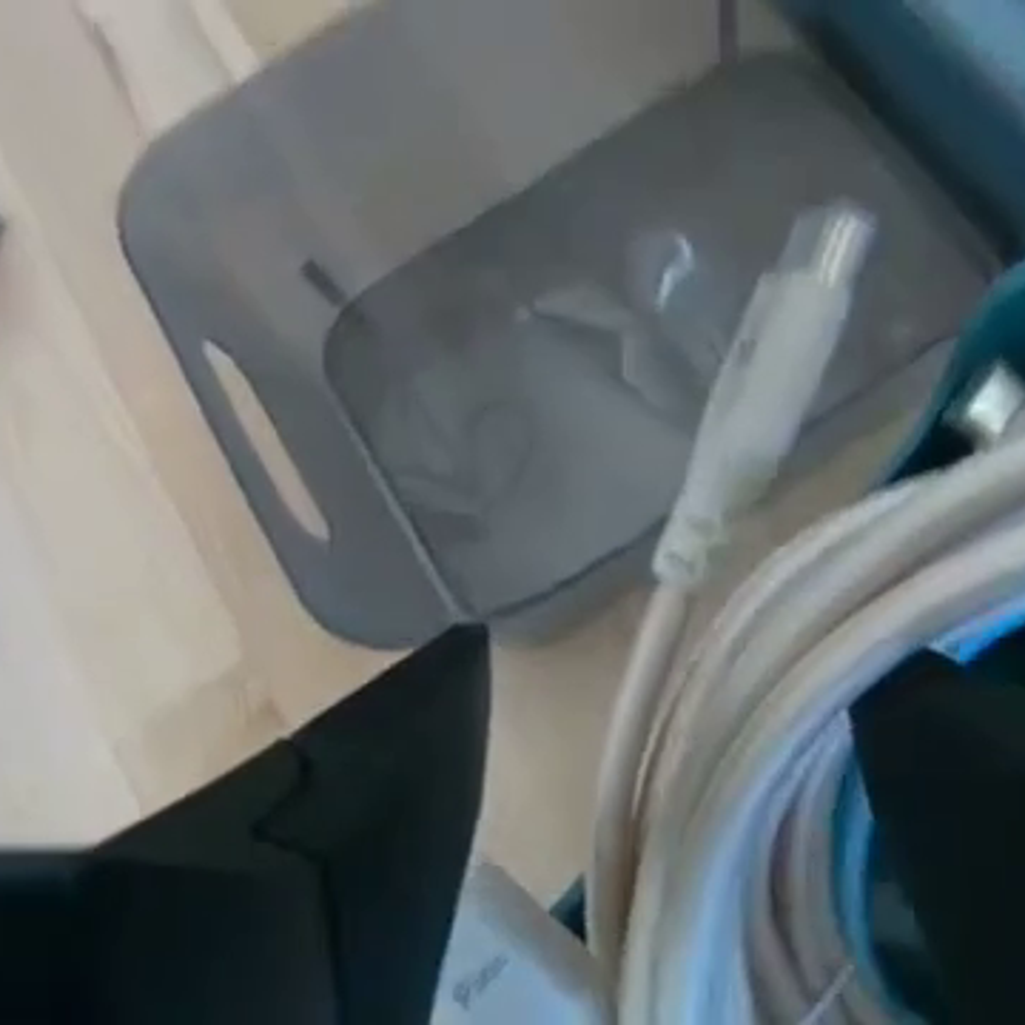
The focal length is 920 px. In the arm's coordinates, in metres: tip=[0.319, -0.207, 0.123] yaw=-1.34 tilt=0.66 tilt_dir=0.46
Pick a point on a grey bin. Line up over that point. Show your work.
Grey bin: pixel (459, 226)
Spot straight below the gripper: (681, 662)
Gap right in the image ≈ -0.075 m
Gap up in the image ≈ 0.148 m
Image right, in the arm's axes = (cos(yaw), sin(yaw)) = (cos(-1.34), sin(-1.34)) = (0.229, -0.973)
Image up, in the arm's axes = (-sin(yaw), cos(yaw)) = (0.973, 0.229)
Move = gap right × image right + gap up × image up = -0.075 × (0.229, -0.973) + 0.148 × (0.973, 0.229) = (0.127, 0.107) m
Target = tip + move = (0.319, -0.207) + (0.127, 0.107) = (0.446, -0.100) m
Length of the move = √(0.127² + 0.107²) = 0.166 m
Lined up before the move (within 0.02 m)? 0.166 ≥ 0.02, so no
